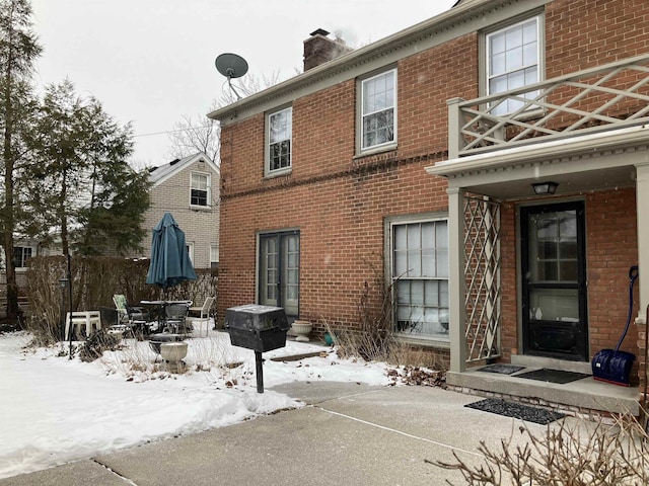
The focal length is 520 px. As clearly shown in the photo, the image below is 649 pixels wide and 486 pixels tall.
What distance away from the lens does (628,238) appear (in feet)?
20.6

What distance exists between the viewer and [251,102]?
38.8 feet

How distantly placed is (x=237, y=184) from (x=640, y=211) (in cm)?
876

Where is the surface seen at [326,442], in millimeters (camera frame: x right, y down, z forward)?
(13, 1727, 4477)

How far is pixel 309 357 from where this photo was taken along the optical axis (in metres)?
8.38

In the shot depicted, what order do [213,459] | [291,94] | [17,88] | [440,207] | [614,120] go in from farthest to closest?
[17,88] → [291,94] → [440,207] → [614,120] → [213,459]

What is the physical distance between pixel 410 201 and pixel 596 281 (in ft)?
10.1

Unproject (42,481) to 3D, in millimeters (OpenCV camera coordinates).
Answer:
(-1967, 1663, 3615)

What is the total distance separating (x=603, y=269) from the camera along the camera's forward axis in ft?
21.0

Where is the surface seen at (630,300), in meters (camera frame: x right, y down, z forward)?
(3.57, 0.67, 6.05)

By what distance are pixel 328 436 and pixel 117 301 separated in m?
7.26

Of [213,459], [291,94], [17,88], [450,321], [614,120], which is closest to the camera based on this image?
[213,459]

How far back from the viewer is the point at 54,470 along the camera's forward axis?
12.6 feet

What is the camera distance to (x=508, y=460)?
2025 mm

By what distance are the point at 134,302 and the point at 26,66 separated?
27.7ft

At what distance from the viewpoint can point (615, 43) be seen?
6582 mm

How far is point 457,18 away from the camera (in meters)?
8.02

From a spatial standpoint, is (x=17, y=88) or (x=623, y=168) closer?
(x=623, y=168)

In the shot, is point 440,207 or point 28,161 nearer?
point 440,207

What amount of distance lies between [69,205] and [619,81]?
1482 centimetres

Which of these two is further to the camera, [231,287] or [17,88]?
[17,88]

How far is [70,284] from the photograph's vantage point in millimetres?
9562

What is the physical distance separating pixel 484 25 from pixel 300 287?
5668mm
